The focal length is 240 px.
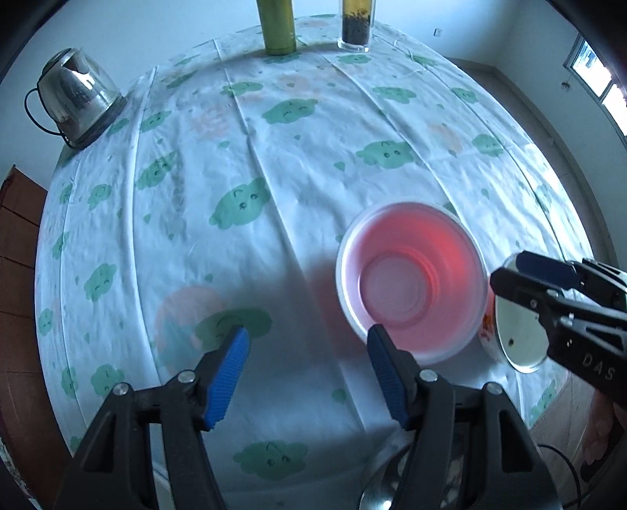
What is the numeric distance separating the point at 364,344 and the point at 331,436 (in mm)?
84

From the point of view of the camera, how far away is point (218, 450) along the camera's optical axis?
16.2cm

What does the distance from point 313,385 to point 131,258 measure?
0.749 ft

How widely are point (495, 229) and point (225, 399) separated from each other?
28.6 cm

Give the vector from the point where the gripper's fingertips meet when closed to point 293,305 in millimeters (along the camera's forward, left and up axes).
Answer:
(63, 11, 4)

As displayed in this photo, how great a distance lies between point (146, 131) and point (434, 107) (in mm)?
442

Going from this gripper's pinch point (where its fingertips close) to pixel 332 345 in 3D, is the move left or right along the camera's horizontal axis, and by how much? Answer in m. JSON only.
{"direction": "right", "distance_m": 0.020}

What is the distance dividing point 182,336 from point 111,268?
0.135 metres

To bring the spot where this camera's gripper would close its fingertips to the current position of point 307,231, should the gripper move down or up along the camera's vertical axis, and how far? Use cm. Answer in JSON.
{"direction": "up", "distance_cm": 6.7}

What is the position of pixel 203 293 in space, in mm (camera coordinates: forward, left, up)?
(200, 93, -23)

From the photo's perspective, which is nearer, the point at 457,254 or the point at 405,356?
the point at 405,356

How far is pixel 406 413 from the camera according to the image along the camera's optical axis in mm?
62

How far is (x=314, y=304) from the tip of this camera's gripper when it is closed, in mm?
63

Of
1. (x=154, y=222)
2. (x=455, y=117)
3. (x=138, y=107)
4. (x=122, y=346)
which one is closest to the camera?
(x=122, y=346)

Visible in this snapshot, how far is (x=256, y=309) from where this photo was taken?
0.195 meters

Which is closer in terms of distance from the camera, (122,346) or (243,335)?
(243,335)

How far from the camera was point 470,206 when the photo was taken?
0.688 feet

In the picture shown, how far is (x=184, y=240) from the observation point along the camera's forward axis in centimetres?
21.5

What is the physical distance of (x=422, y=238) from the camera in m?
0.177

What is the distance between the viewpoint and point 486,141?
23.6 cm

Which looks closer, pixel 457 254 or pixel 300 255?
pixel 457 254

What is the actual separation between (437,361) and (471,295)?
0.058m

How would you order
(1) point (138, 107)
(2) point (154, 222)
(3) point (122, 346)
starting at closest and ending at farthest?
(3) point (122, 346) < (2) point (154, 222) < (1) point (138, 107)

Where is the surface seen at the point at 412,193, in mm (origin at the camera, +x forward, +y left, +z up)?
(216, -106, 75)

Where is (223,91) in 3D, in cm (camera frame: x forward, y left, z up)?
(27.8, 12.8, 27.1)

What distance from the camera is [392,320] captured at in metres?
0.187

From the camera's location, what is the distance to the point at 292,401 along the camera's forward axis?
0.570 feet
